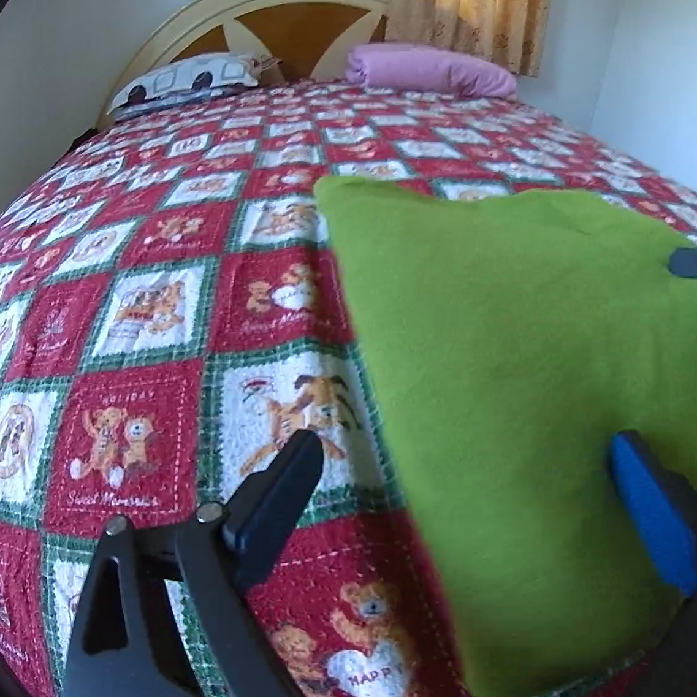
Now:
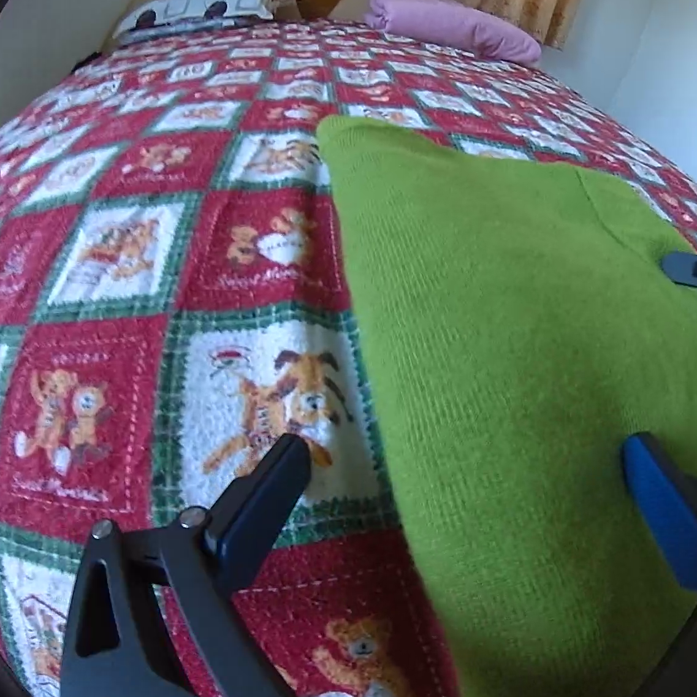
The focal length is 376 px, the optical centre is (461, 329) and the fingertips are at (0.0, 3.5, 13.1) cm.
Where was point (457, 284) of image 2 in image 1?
[447, 313]
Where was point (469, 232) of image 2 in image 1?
[456, 267]
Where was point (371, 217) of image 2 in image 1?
[367, 264]
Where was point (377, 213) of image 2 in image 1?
[372, 260]
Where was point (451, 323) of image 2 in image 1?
[442, 346]
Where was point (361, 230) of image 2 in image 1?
[359, 276]
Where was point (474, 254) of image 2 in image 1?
[461, 286]
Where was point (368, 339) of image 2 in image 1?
[370, 363]
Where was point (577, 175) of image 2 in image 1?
[555, 198]
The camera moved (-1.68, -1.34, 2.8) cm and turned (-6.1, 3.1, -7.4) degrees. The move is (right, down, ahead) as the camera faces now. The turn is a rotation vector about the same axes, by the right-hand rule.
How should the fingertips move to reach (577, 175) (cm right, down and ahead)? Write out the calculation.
Same point in image 1: (555, 198)
Lens distortion: too large to triangulate
Depth ≈ 24.2 cm
Right of the camera ≈ 8.2 cm
Down from the camera ≈ -10.9 cm
Offset = (right, down, depth) - fingertips = (8.2, -10.9, 24.2) - (0.0, 3.5, 13.1) = (8.2, -14.4, 11.1) cm
Between the fingers? no
